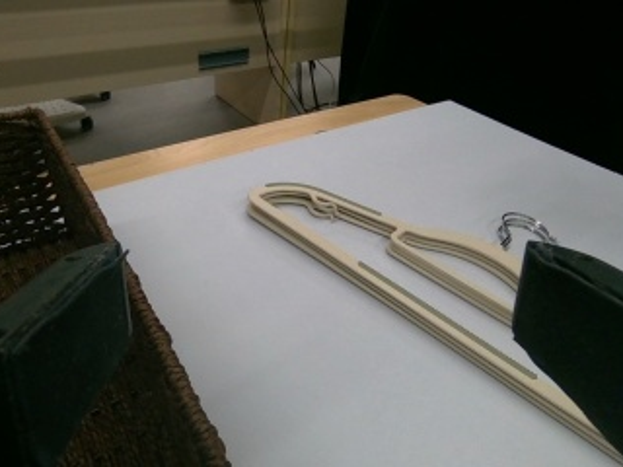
For point column 226, row 90 versus point column 37, row 335, the deeper object is point column 226, row 90.
For point column 590, row 302 versus point column 386, row 174, the deeper object is point column 386, row 174.
For point column 28, row 446 versus point column 464, row 131, the deeper object is point column 464, row 131.
Looking through the camera, point column 0, row 376 is about 2.2 inches away.
Going straight from point column 28, row 446 to point column 590, row 302 covers 3.7 inches.
